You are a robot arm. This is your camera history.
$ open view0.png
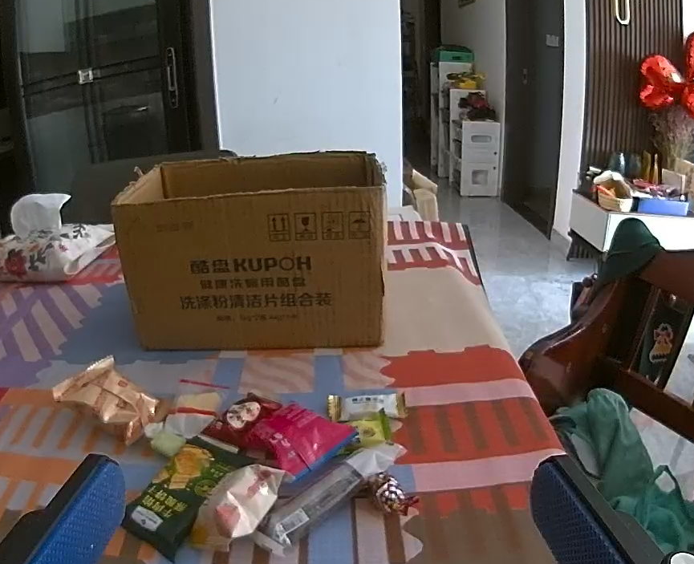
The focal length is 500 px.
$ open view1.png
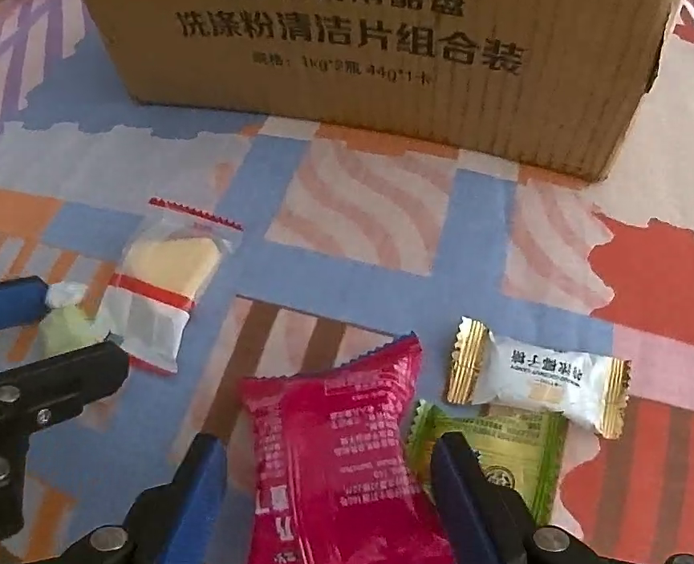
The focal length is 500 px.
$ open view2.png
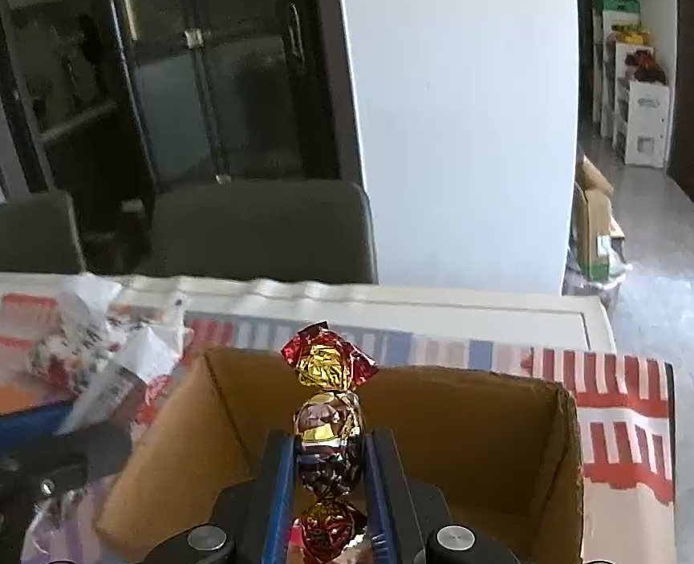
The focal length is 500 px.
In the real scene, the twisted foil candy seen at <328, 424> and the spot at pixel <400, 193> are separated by 1.30 meters, point to point.
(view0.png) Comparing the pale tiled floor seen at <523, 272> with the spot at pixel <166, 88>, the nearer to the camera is the spot at pixel <166, 88>.
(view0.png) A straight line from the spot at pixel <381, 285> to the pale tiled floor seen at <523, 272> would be 2.16 meters long.
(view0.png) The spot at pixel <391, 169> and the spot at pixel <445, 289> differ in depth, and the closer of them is the spot at pixel <445, 289>.
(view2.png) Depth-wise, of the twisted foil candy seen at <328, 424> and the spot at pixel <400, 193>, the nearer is the twisted foil candy seen at <328, 424>.
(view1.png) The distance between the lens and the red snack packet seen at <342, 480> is 0.11 meters.
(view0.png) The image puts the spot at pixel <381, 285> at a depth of 0.41 meters.
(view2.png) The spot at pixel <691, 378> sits 1.32 meters from the camera.
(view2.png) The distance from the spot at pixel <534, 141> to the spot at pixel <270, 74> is 0.78 meters.
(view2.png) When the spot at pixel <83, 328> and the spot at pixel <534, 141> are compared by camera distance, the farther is the spot at pixel <534, 141>.
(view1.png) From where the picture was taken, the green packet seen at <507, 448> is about 0.12 meters away.
